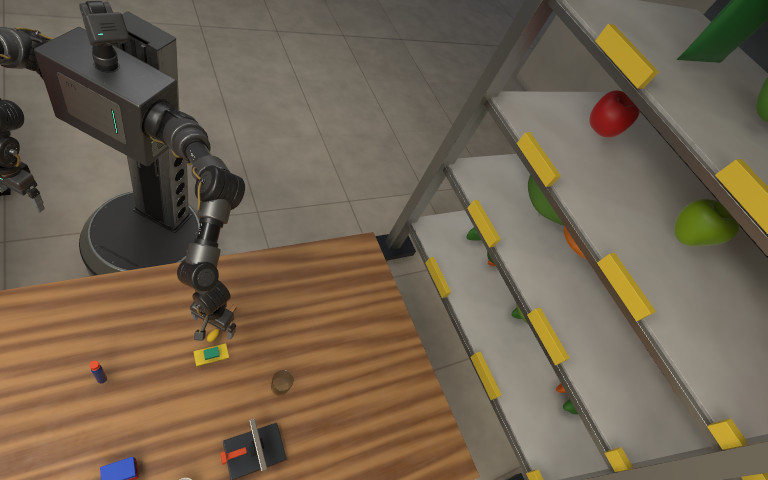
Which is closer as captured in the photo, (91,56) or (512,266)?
(91,56)

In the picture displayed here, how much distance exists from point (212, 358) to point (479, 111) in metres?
1.429

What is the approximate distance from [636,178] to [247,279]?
162.9cm

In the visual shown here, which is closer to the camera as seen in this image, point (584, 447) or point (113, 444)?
point (113, 444)

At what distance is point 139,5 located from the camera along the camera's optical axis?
3391 mm

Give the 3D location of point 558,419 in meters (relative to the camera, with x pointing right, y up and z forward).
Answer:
(0.851, -0.875, 2.203)

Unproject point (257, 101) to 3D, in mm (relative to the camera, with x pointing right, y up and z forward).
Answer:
(-904, 989, 3227)

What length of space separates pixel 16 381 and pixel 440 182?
72.23 inches

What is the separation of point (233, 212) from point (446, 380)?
1.553 metres

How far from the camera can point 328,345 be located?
1.590m

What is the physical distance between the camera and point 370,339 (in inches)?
65.14

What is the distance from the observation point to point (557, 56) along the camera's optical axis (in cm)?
415.5

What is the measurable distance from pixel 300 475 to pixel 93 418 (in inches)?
23.63

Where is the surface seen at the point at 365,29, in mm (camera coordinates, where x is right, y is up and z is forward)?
(-172, 1962, 4211)

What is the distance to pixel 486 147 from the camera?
149.50 inches

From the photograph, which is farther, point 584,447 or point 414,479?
point 584,447

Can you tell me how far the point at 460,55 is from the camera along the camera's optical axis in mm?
4506

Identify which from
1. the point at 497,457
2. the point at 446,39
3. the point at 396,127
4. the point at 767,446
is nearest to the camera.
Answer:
the point at 767,446

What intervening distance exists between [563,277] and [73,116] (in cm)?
199.8

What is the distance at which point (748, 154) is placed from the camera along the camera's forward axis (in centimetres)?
131.3

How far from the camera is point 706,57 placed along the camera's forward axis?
1537mm

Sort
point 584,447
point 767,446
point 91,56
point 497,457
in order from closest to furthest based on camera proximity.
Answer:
point 767,446
point 91,56
point 584,447
point 497,457

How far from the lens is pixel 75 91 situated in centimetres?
138.9
